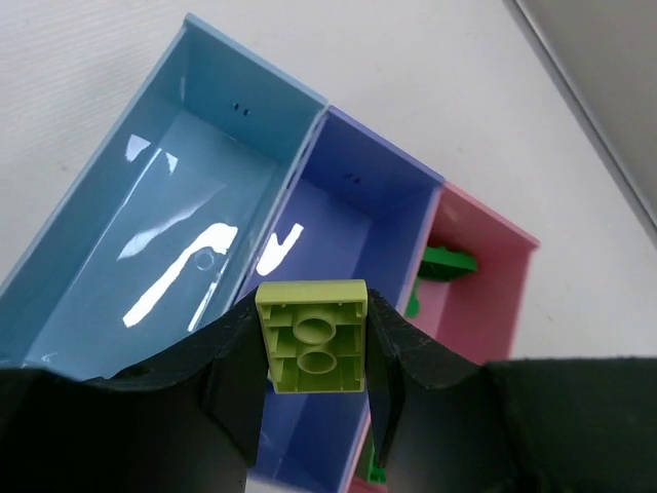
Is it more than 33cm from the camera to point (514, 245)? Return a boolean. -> False
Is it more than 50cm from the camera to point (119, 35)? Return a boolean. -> False
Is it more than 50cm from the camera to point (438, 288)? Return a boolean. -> False
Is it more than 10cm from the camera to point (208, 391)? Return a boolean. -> False
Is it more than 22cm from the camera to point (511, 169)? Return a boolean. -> True
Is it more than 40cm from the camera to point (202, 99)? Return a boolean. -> False
